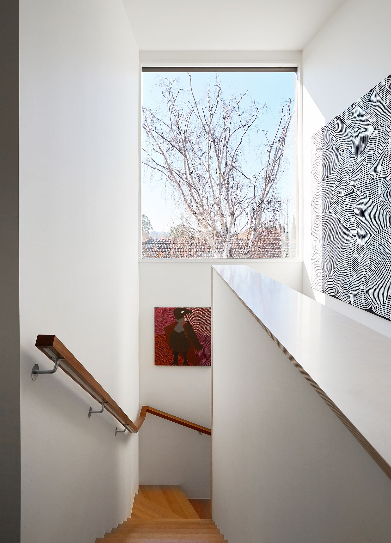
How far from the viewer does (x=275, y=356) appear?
1.01m

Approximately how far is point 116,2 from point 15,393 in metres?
3.02

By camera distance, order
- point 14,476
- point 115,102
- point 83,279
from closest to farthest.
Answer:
point 14,476, point 83,279, point 115,102

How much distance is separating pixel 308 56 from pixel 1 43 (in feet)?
11.9

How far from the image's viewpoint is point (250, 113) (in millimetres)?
4156

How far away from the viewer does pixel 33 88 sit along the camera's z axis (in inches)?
48.5

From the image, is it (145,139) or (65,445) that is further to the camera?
(145,139)

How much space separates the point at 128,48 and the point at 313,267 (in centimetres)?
284

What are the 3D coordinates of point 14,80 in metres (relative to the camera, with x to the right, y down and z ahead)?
(-0.57, -0.60, 1.12)

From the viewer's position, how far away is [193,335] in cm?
425

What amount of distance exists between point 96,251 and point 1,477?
1304 millimetres

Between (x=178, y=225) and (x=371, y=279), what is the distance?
91.3 inches

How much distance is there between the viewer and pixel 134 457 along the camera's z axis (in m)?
3.88

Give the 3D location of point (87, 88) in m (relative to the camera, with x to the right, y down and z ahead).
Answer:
(-0.59, -1.00, 1.94)

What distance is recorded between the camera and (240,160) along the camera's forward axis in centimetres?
420

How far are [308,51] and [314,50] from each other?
20 centimetres

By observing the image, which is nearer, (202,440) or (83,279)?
(83,279)

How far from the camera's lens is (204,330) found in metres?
4.23

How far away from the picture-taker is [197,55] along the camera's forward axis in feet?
13.0

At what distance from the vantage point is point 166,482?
14.1 feet

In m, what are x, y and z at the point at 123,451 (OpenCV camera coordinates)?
(-0.64, 1.60, 3.14)

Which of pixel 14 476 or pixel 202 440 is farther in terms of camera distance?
pixel 202 440

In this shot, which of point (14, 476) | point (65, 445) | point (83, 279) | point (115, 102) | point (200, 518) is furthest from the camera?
point (200, 518)
